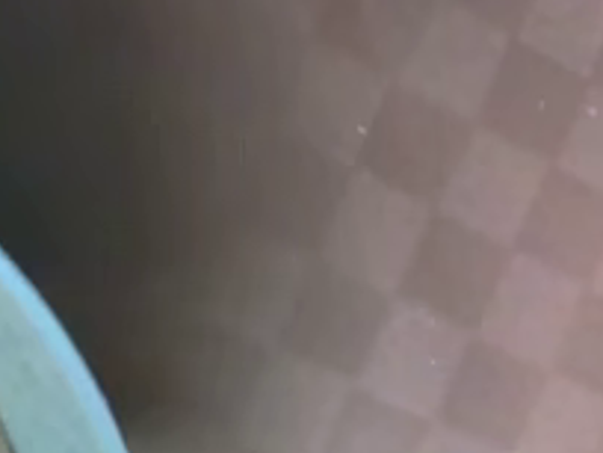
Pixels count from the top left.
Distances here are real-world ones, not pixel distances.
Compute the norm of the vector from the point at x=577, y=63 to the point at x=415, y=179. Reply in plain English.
The point at x=415, y=179 lies at a distance from the point at x=577, y=63 of about 2.8 centimeters.
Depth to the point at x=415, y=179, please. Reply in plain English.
In camera coordinates, the point at x=415, y=179 has a depth of 13.2 centimeters.
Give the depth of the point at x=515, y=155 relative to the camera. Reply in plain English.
Measured from the camera, the point at x=515, y=155 is 13.7 centimeters away.
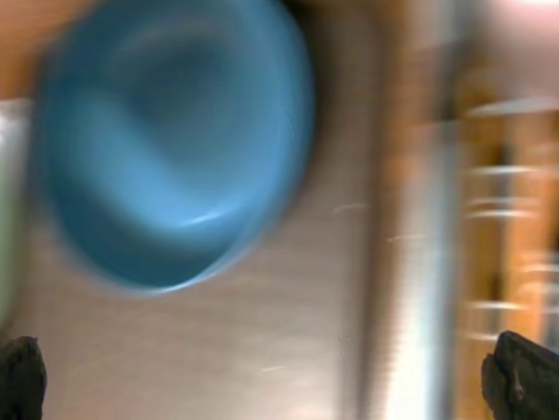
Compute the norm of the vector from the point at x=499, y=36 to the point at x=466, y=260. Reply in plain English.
The point at x=466, y=260 lies at a distance from the point at x=499, y=36 of about 12.0 centimeters.
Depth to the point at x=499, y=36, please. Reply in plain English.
In camera coordinates, the point at x=499, y=36 has a depth of 24.5 centimeters.
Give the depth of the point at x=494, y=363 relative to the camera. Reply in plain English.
Measured from the camera, the point at x=494, y=363 is 9.6 centimeters away.
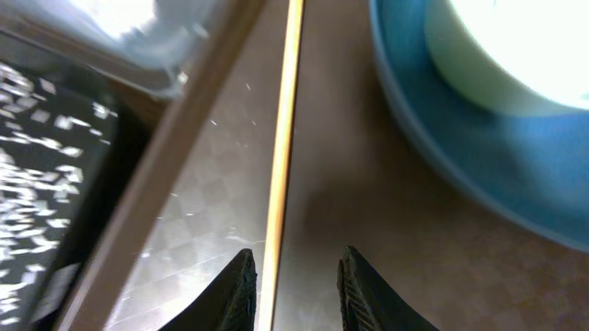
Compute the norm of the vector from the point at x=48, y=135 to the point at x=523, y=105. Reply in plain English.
The point at x=523, y=105 lies at a distance from the point at x=48, y=135 of about 24.0 centimeters.
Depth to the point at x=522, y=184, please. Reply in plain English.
In camera coordinates, the point at x=522, y=184 has a depth of 14.8 centimeters.
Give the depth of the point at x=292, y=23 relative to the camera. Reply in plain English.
Measured from the camera, the point at x=292, y=23 is 16.9 centimeters away.
